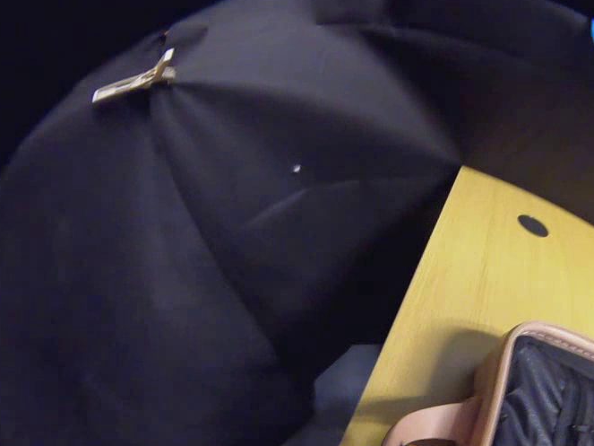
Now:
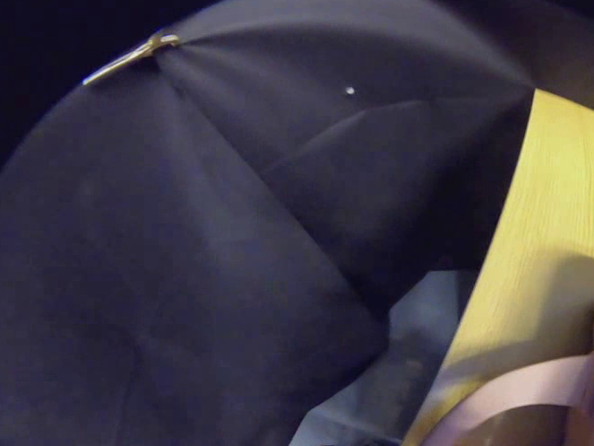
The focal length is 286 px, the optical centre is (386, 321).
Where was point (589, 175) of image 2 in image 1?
[488, 252]
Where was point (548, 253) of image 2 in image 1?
[440, 328]
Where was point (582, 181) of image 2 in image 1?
[481, 259]
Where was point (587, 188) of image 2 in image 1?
[484, 266]
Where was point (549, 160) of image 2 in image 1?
[453, 242]
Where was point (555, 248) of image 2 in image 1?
[446, 324]
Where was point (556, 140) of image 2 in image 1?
[466, 219]
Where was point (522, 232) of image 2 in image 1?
[420, 312]
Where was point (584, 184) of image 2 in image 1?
[482, 262]
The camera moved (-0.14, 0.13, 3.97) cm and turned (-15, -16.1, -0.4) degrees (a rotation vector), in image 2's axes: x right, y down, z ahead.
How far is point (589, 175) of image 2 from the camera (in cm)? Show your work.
Same point in image 1: (488, 252)
Lens distortion: too large to triangulate
Depth ≈ 19.6 cm
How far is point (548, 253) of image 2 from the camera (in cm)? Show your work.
Same point in image 1: (440, 328)
Lens distortion: too large to triangulate
Depth ≈ 17.8 cm
